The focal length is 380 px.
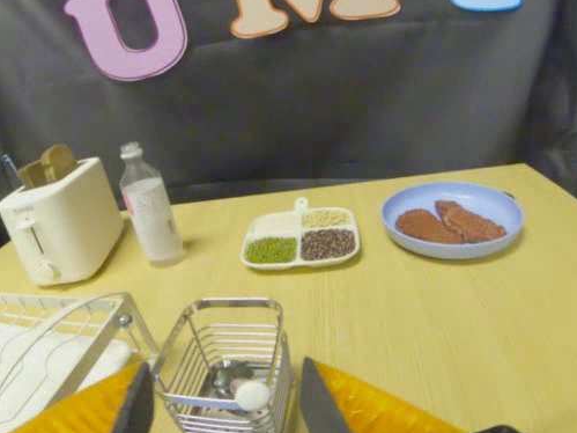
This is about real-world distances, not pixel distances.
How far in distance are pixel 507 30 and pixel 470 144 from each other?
0.290m

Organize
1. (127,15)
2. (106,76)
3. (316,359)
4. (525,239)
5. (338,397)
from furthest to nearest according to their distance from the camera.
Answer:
(106,76), (127,15), (525,239), (316,359), (338,397)

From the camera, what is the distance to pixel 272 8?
0.622 meters

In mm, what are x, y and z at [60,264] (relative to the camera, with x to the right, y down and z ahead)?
(-325, 80, 470)

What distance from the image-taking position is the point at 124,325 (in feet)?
0.959

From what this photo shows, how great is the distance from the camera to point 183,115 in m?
0.741

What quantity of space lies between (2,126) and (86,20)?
1.346 ft

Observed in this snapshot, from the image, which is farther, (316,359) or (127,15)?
(127,15)

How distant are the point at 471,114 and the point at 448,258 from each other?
0.419m

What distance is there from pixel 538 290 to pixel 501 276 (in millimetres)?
50

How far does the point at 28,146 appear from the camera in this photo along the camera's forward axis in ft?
2.621

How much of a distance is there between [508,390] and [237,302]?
237mm

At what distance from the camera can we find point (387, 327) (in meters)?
0.338

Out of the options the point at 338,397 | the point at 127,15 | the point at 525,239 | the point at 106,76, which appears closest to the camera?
the point at 338,397

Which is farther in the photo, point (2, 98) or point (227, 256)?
point (2, 98)

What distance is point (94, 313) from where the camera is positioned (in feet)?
1.295

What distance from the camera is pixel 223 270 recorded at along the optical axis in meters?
0.480

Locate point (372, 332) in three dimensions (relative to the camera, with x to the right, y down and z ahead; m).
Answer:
(0.082, 0.123, 0.334)

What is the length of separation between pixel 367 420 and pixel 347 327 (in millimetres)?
262

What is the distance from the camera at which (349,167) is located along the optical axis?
0.754m

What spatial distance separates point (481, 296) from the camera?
348 millimetres

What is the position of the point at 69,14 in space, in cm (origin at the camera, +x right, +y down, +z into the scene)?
(-47.6, -54.4, 64.3)
